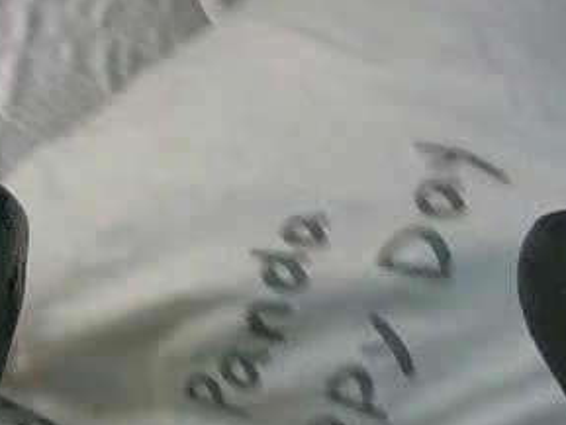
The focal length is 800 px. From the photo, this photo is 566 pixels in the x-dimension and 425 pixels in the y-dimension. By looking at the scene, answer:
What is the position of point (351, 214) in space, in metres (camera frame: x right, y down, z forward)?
(0.023, 0.000, 0.274)

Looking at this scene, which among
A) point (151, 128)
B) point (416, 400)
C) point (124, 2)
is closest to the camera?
point (416, 400)

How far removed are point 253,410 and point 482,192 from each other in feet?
0.347

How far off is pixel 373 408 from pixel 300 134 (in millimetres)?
101

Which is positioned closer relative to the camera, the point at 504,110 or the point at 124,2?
the point at 504,110

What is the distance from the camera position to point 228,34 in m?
0.391

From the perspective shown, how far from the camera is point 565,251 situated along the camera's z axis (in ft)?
0.323

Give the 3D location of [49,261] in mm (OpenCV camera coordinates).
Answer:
(-82, 17, 279)

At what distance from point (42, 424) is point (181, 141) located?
122 mm

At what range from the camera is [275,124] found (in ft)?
0.989

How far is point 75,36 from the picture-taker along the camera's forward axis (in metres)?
0.675

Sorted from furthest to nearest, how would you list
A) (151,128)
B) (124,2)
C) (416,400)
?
(124,2), (151,128), (416,400)

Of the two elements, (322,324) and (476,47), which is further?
(476,47)

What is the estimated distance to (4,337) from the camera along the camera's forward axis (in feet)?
0.304

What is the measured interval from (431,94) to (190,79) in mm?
103

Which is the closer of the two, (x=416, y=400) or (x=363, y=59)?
(x=416, y=400)

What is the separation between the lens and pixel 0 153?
1.578 ft

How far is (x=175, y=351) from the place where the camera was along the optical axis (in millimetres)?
271

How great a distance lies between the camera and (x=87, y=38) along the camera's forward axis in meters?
0.676

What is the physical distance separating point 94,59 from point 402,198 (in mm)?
433

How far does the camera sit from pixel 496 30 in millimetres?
364

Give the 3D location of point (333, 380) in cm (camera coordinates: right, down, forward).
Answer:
(1.6, 5.3, 25.8)

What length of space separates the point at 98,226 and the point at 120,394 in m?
0.061
